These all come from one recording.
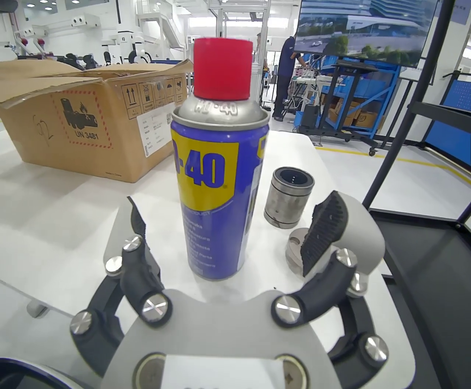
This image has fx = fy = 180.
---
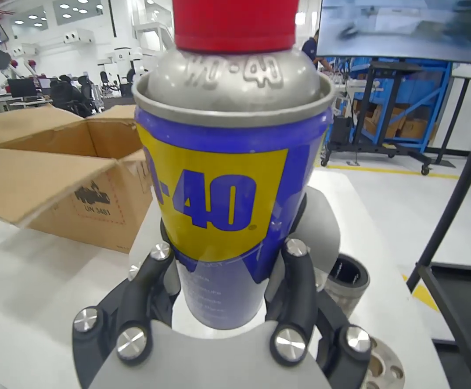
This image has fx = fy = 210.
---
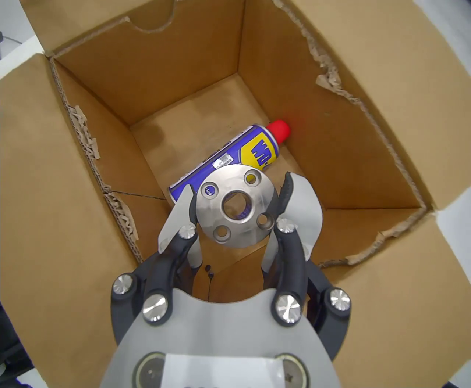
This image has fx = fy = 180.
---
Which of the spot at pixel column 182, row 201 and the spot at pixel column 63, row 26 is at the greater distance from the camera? The spot at pixel column 63, row 26 is the farther one.
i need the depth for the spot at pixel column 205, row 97 30.9 cm or so.
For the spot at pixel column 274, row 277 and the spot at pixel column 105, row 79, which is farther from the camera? That's the spot at pixel column 105, row 79.
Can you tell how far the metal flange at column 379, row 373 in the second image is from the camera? Looks like 18.6 cm.
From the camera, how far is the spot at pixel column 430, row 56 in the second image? Roughly 186.6 cm.
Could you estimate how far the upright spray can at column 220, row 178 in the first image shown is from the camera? The camera is 10.6 cm from the upright spray can at column 220, row 178 in the first image shown.
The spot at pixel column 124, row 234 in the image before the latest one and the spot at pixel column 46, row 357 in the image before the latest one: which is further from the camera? The spot at pixel column 124, row 234 in the image before the latest one, I'd say.
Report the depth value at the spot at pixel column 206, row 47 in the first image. Looks like 7.8 cm.
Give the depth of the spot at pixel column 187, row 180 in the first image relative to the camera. The spot at pixel column 187, row 180 in the first image sits about 11.1 cm away.
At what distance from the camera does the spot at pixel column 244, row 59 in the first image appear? Its depth is about 8.1 cm.
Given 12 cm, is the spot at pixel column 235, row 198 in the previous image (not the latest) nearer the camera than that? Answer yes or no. yes
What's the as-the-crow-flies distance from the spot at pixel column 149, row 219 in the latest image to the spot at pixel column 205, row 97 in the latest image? Straight line: 23.4 cm.
